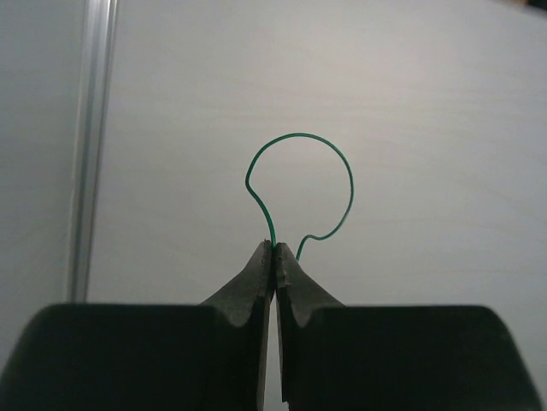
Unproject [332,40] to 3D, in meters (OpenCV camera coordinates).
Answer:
(0.088, -0.252, 0.505)

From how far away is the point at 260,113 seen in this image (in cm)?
54.5

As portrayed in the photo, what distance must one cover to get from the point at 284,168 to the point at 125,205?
0.970 feet

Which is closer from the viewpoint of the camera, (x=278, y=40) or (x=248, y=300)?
(x=248, y=300)

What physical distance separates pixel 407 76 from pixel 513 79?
0.550ft

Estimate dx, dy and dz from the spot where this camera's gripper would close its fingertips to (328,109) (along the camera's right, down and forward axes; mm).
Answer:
(93, -175, 389)

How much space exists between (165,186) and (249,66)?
9.82 inches

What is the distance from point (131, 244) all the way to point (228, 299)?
0.604 m

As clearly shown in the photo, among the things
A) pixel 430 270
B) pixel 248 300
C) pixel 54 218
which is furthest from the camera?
pixel 430 270

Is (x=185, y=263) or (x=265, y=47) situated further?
(x=185, y=263)

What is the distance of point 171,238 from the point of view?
2.048ft

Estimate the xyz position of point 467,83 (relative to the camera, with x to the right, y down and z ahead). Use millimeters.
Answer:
(305, -194, 522)

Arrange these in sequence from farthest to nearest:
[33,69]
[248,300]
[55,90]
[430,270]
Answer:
[430,270]
[55,90]
[33,69]
[248,300]

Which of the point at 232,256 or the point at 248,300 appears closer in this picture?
the point at 248,300

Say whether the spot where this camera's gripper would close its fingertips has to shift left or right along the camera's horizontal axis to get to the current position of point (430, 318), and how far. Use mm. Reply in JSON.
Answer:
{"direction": "right", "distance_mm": 22}

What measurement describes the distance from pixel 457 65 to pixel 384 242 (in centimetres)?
31.5

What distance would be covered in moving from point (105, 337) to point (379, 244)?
62.7 cm

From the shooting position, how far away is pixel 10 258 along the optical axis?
455 mm

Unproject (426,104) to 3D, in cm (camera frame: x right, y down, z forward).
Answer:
(24.4, -16.4, 53.3)

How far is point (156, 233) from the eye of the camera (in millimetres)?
621

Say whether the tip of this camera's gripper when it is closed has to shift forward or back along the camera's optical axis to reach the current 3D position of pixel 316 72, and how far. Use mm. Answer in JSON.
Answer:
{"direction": "forward", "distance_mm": 371}

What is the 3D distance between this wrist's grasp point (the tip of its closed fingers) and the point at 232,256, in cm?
49.7

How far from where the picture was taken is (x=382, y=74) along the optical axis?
20.42 inches

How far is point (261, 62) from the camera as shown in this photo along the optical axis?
520mm

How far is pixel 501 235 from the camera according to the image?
2.010 feet

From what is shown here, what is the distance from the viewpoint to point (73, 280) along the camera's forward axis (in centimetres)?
63.1

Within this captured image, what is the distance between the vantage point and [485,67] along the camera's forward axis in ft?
1.686
